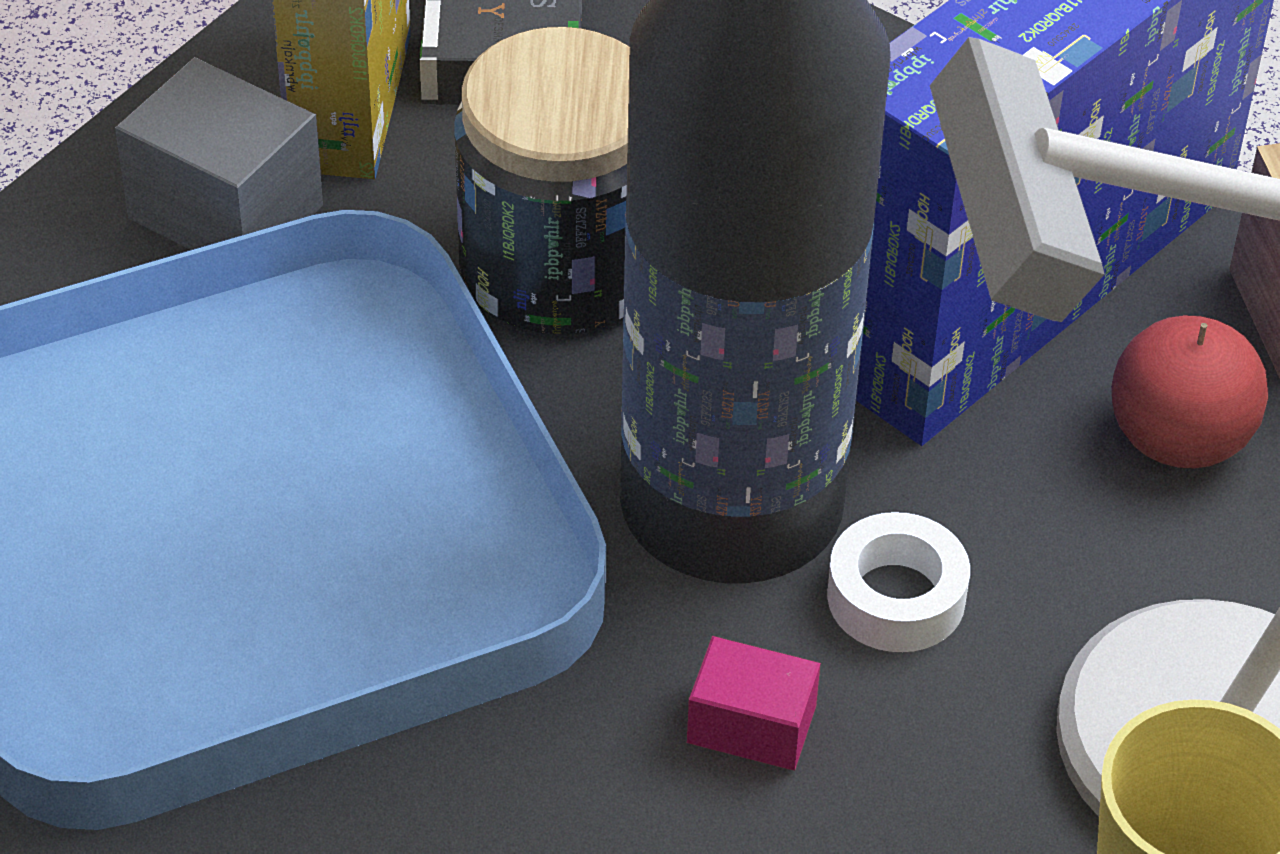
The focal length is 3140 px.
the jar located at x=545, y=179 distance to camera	1.22 meters.
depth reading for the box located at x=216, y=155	1.28 meters.
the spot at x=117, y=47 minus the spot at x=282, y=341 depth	1.17 meters.
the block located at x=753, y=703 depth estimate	1.13 meters.
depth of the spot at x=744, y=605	1.19 meters.
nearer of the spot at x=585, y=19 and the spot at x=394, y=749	The spot at x=394, y=749.
